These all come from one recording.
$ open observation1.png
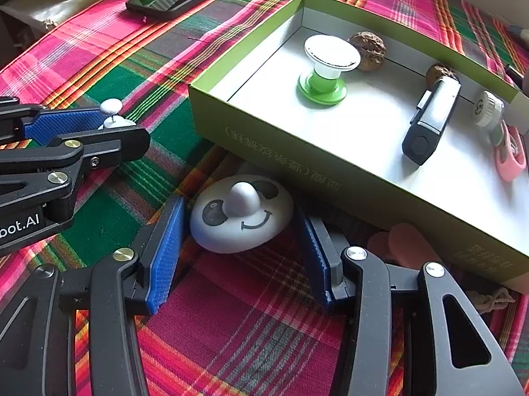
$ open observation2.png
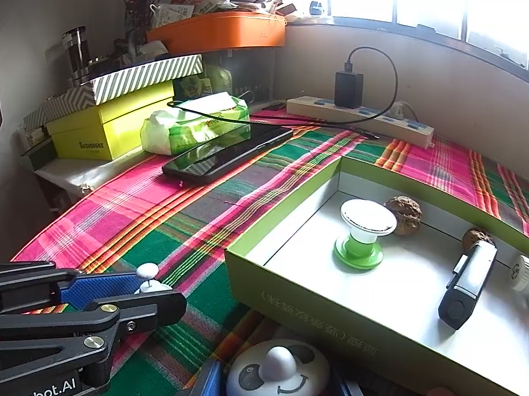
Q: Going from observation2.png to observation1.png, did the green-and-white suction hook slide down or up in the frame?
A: Up.
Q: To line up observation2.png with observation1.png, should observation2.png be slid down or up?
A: Up.
